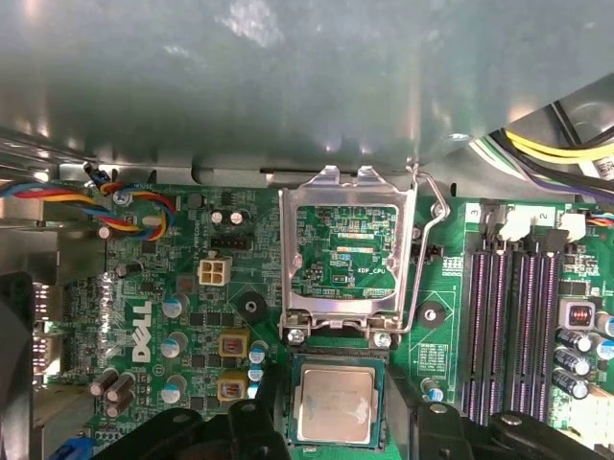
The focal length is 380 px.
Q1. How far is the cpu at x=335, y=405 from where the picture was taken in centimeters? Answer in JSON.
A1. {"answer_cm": 15.4}

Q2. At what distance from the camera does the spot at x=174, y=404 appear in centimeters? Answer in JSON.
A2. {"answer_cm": 16.2}

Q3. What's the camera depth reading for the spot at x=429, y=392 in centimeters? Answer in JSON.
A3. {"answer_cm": 15.6}

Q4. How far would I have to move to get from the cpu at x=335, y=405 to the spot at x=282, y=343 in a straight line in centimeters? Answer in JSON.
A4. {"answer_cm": 3.3}

